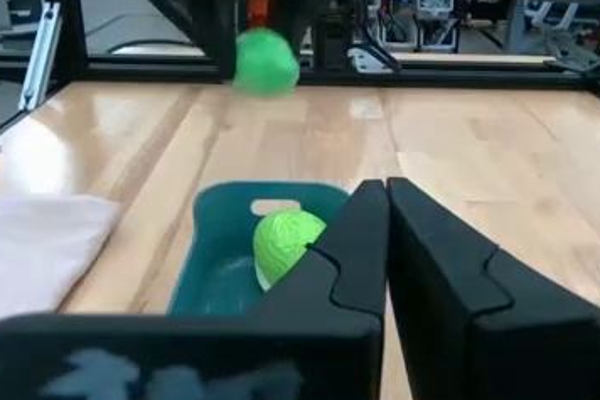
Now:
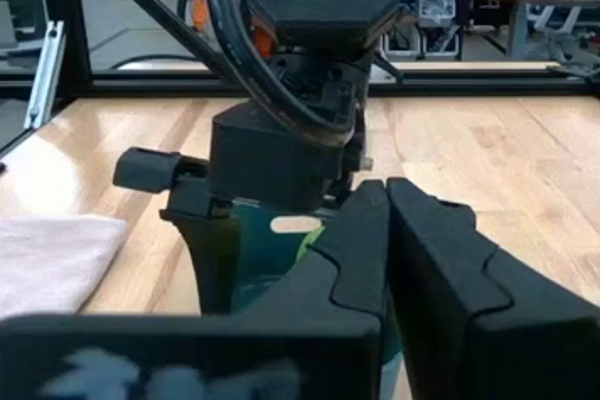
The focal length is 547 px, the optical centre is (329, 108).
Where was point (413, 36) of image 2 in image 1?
[410, 28]
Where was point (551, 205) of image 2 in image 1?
[546, 198]
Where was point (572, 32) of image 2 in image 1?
[569, 29]
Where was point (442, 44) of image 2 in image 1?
[439, 37]
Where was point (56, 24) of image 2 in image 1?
[52, 5]
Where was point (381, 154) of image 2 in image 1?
[377, 144]
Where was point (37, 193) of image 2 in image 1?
[31, 173]
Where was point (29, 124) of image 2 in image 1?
[24, 105]
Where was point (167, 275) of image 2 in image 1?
[161, 257]
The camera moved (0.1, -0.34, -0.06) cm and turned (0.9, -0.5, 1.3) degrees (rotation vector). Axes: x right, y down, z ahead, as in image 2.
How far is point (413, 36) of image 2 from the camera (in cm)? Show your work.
Match in image 1: (410, 28)
Lens distortion: small
Corrected for the turn = (410, 28) rotated by (-0.9, 0.5, -1.3) degrees = (413, 35)
Disparity in y = 35 - 36 = -1 px, too small to triangulate
Depth ~ 232.1 cm
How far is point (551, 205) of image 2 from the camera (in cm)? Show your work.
Match in image 1: (546, 198)
Lens distortion: small
Corrected for the turn = (546, 198) rotated by (-0.9, 0.5, -1.3) degrees = (554, 202)
Disparity in x = 554 - 551 = 3 px, too small to triangulate
Depth ~ 47.4 cm
